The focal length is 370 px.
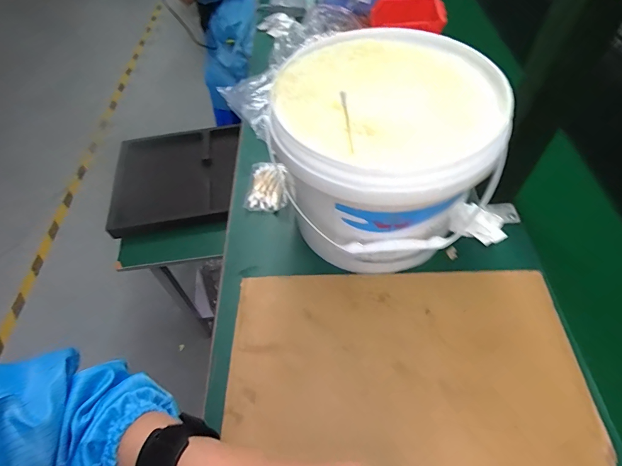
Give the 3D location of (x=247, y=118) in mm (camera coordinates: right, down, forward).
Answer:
(-112, -202, 647)

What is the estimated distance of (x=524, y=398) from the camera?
13.68 inches

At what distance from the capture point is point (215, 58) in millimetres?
1224

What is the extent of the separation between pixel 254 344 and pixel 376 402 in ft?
0.46

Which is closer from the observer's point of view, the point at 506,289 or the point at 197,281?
the point at 506,289

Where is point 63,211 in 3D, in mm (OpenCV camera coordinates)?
(-1079, -95, 1590)

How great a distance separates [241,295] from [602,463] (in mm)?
378

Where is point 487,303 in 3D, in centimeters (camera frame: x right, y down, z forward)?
(19.6, 7.8, 40.6)

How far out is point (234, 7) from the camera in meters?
1.12

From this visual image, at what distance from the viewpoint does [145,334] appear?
1173mm

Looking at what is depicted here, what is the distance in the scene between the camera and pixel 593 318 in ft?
1.78

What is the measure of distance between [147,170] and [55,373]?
756 mm

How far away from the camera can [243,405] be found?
1.179 feet

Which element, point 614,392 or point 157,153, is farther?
point 157,153

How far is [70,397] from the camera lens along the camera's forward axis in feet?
0.93

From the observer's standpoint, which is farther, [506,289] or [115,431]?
[506,289]

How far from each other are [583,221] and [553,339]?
279 millimetres

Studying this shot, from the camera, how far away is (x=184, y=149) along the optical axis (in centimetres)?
95.4

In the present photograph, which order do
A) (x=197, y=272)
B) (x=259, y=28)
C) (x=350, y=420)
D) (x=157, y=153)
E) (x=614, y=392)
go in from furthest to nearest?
(x=197, y=272) > (x=157, y=153) > (x=259, y=28) > (x=614, y=392) > (x=350, y=420)

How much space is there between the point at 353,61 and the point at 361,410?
36.8 cm

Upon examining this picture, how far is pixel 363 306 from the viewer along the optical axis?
1.358 ft

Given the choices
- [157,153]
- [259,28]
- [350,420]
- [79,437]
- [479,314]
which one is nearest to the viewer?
[79,437]

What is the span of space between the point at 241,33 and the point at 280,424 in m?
1.19
